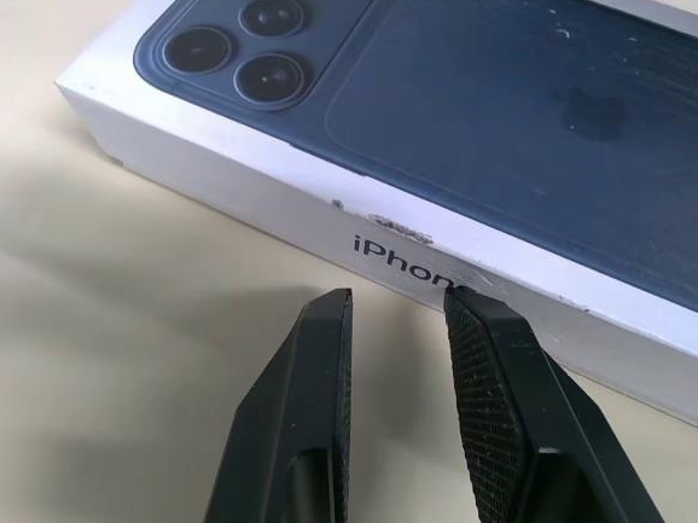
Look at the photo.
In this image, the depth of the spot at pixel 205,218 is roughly 121 mm.
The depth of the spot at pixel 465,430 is 82 mm.
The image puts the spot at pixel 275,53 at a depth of 104 mm.
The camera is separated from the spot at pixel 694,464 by 105 mm.
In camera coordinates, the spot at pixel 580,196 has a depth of 97 mm.
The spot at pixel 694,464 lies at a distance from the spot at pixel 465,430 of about 64 mm.
